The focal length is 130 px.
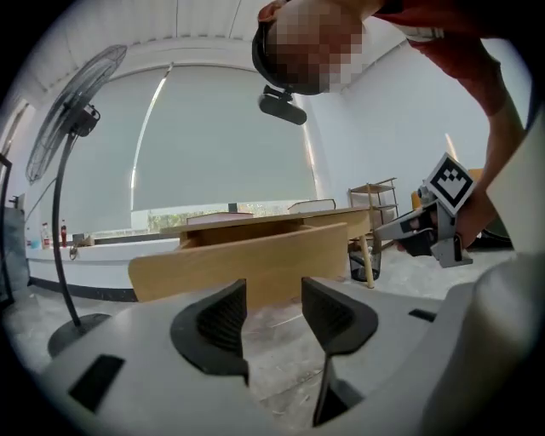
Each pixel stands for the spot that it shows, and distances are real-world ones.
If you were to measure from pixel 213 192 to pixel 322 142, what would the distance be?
4.084ft

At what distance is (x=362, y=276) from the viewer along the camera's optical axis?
0.675m

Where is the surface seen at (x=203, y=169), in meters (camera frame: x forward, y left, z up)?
(0.969, 0.602, 0.388)

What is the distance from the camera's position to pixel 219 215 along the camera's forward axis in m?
0.380

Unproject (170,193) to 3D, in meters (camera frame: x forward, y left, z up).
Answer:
(0.854, 0.826, 0.177)

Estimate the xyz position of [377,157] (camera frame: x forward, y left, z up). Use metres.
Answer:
(1.638, -1.652, 0.948)

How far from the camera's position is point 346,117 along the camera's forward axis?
162.0 centimetres

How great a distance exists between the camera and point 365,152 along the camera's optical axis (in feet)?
5.535

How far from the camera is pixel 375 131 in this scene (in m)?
1.486

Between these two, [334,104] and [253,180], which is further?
[334,104]

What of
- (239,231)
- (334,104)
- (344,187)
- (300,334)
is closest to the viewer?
(239,231)

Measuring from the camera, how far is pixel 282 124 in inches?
52.45

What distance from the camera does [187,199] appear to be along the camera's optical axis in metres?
0.909

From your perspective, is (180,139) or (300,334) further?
(180,139)

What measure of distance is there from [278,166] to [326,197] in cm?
60.0

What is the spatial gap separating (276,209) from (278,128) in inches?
37.24

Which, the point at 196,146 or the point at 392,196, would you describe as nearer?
the point at 196,146

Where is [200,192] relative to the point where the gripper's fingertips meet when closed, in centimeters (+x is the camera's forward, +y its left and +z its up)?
(84.2, 60.9, 24.8)

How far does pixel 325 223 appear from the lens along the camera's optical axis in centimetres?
45.9

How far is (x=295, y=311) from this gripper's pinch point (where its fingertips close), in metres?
0.594

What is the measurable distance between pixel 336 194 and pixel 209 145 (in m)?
1.325

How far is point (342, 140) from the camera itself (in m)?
1.453

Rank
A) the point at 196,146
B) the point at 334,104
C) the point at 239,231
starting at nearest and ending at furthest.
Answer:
the point at 239,231, the point at 196,146, the point at 334,104

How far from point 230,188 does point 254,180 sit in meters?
0.228

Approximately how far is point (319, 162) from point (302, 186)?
35.9cm

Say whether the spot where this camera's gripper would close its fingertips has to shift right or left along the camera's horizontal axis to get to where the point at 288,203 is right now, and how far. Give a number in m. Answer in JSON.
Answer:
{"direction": "right", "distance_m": 0.131}

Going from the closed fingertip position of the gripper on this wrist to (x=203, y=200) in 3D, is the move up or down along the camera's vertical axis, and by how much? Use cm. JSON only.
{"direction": "up", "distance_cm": 17.8}
